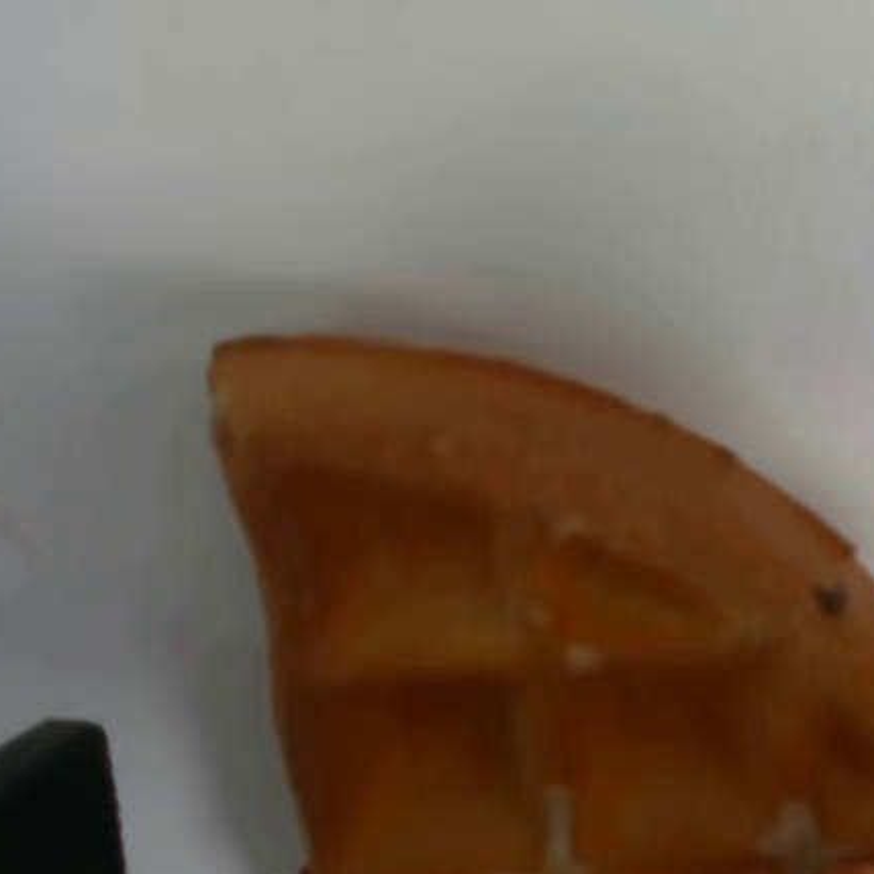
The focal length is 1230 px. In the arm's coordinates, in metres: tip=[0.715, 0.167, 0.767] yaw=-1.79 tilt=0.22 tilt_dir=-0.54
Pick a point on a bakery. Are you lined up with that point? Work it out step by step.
Bakery: pixel (597, 697)
Where the gripper would land: (621, 798)
Error right in the image ≈ -0.003 m
Error up in the image ≈ 0.015 m
Image right, in the arm's axes = (cos(yaw), sin(yaw)) = (cos(-1.79), sin(-1.79)) = (-0.217, -0.976)
Image up, in the arm's axes = (-sin(yaw), cos(yaw)) = (0.976, -0.217)
Move = error right × image right + error up × image up = -0.003 × (-0.217, -0.976) + 0.015 × (0.976, -0.217) = (0.015, 0.000) m
Goal = tip + move = (0.715, 0.167) + (0.015, 0.000) = (0.730, 0.167) m
Length of the move = √(0.015² + 0.000²) = 0.015 m
Lined up (within 0.02 m)? 0.015 < 0.02, so yes
